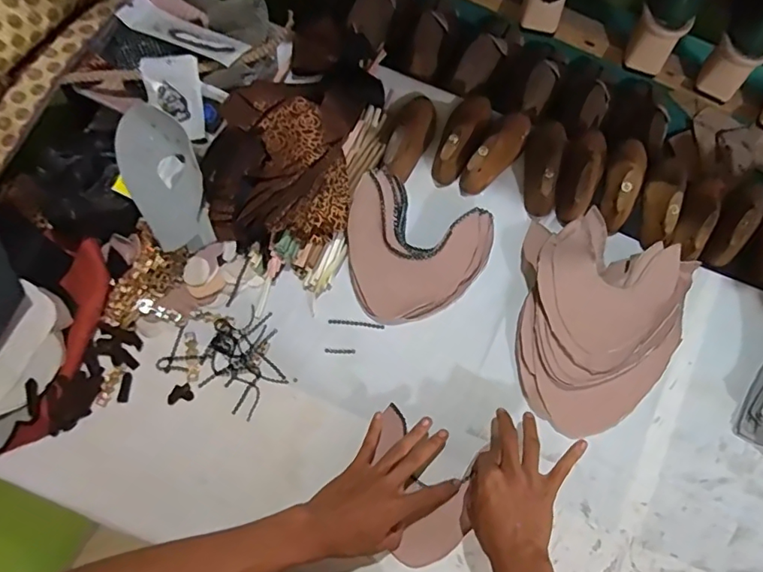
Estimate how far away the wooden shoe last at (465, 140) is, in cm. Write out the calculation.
Edge pixels: (485, 96), (436, 185)
True span ≈ 13.6 cm
Span in the image = √((485 − 436)² + (185 − 96)²) = 102 px
Focal length ≈ 500 px
Depth = focal length × true span / span in the image = 500 × 13.6 / 102 = 66.7 cm
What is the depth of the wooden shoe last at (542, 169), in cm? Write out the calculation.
Edge pixels: (552, 120), (532, 218)
True span ≈ 13.3 cm
Span in the image = √((552 − 532)² + (218 − 120)²) = 100 px
Depth = focal length × true span / span in the image = 500 × 13.3 / 100 = 66.5 cm
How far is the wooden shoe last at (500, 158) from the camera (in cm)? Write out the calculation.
Edge pixels: (525, 113), (465, 195)
True span ≈ 13.4 cm
Span in the image = √((525 − 465)² + (195 − 113)²) = 102 px
Depth = focal length × true span / span in the image = 500 × 13.4 / 102 = 65.7 cm
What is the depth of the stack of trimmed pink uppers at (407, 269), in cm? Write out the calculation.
Edge pixels: (383, 169), (383, 325)
True span ≈ 19.5 cm
Span in the image = 325 − 169 = 156 px
Depth = focal length × true span / span in the image = 500 × 19.5 / 156 = 62.5 cm
